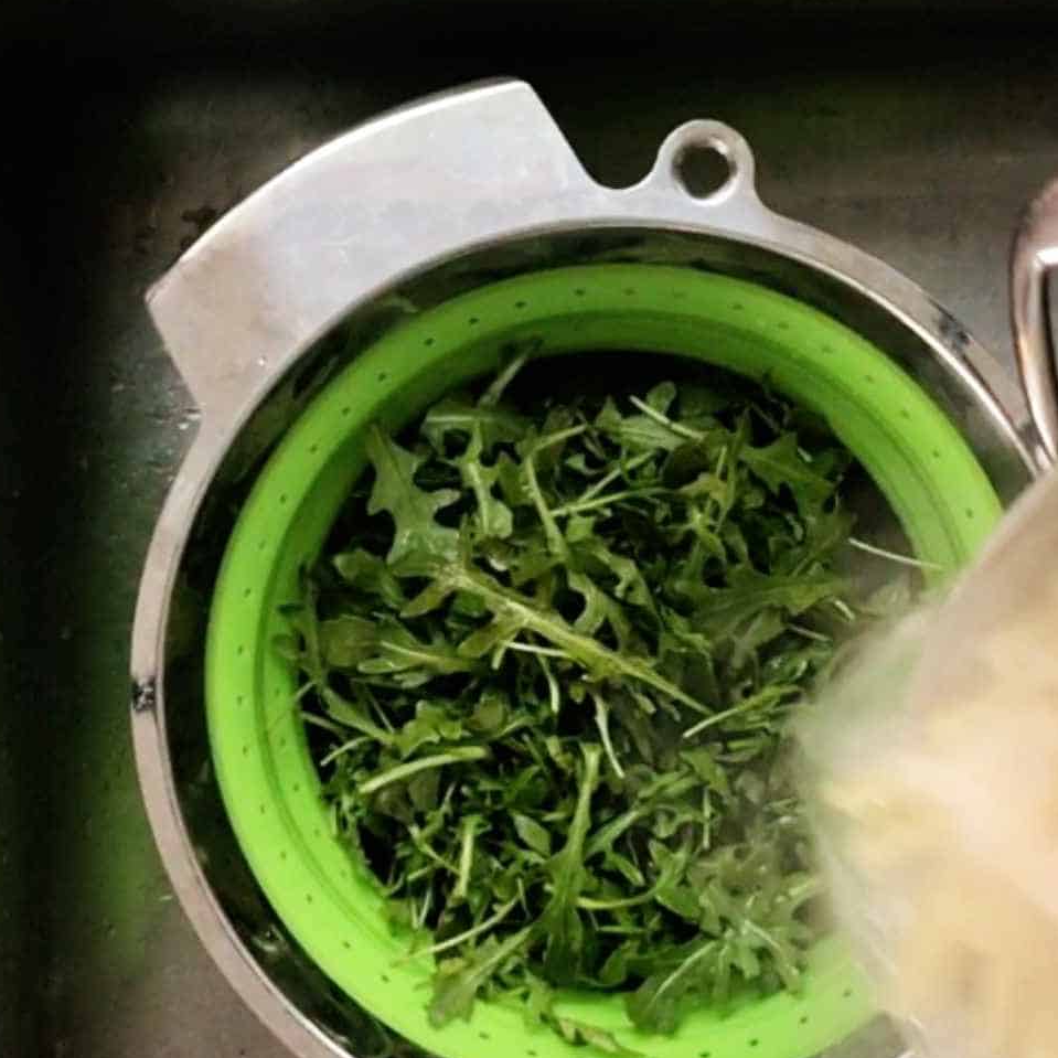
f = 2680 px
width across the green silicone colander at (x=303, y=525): 19.5 centimeters.
